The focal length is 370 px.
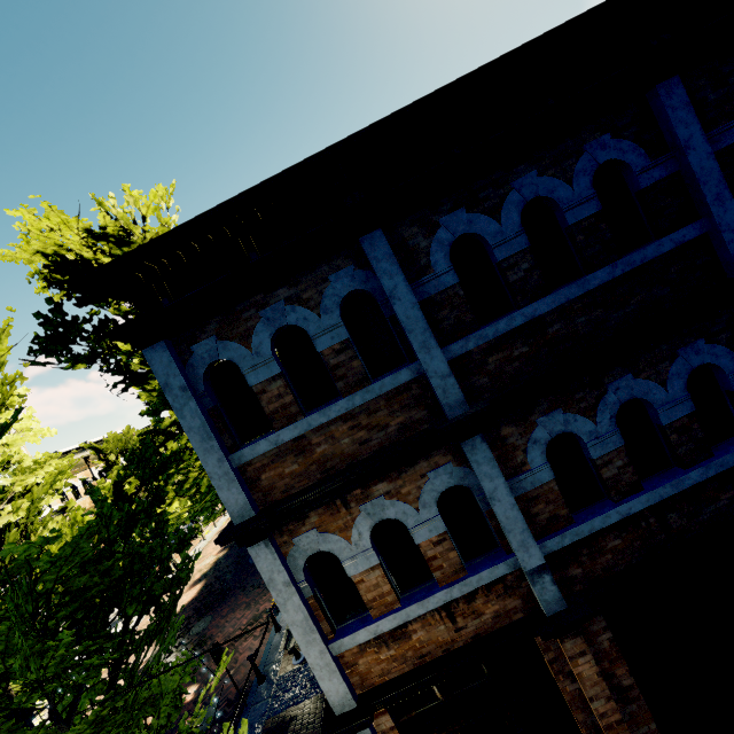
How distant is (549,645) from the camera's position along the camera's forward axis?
486 centimetres

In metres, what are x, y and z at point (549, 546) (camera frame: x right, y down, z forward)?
(2.34, 2.30, 4.70)

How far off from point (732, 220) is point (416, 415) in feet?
14.5

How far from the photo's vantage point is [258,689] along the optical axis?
35.2ft

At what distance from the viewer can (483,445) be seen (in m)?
4.56

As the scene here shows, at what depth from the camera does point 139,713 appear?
559cm

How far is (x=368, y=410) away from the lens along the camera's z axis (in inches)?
185

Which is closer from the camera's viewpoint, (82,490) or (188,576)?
(188,576)

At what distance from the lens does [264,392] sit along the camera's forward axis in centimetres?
471

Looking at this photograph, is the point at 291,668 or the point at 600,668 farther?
the point at 291,668

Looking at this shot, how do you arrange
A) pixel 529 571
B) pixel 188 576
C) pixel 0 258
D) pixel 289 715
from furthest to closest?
pixel 0 258 > pixel 289 715 > pixel 188 576 > pixel 529 571

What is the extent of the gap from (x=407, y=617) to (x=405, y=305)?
4013 millimetres

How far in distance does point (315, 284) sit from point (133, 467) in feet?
13.7

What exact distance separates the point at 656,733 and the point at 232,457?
22.1 ft

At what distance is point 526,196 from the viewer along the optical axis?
14.8 feet

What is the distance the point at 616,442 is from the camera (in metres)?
4.69

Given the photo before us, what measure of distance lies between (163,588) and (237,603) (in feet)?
44.0

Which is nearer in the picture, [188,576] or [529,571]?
[529,571]

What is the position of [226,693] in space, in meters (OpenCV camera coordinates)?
(-4.39, 10.19, 11.46)

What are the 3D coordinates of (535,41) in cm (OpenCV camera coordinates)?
(186, -360, 406)

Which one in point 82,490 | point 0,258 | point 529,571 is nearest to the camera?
point 529,571

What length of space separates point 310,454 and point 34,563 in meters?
3.02

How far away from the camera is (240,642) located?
13.6 m
